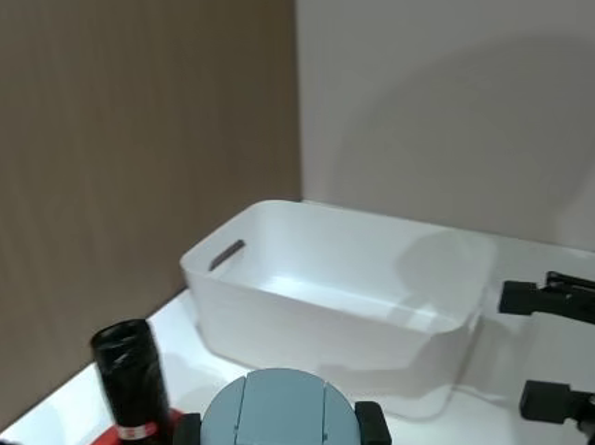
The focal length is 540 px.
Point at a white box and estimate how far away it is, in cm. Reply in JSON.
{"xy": [362, 300], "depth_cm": 68.9}
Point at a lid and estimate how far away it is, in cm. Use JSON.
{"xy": [280, 430], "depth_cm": 16.9}
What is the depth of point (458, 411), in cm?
51.2
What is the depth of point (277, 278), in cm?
73.6
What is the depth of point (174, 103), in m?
0.652
